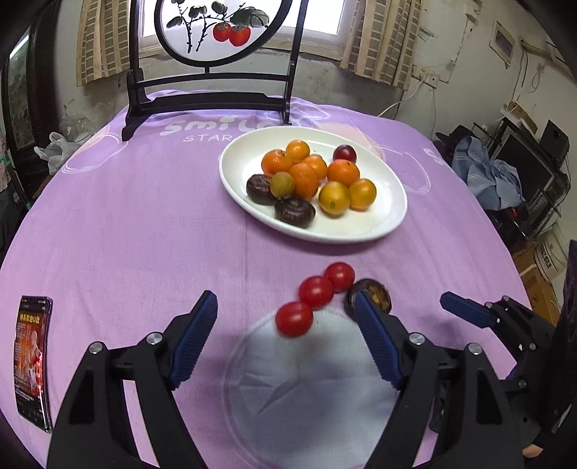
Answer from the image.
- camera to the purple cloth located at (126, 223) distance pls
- Roughly 214 millimeters.
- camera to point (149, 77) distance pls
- Roughly 723 millimeters.
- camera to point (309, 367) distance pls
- Roughly 157 millimeters.
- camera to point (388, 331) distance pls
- Roughly 79 millimeters.
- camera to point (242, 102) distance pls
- Roughly 396 millimeters.
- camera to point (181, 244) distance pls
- Roughly 211 millimeters.
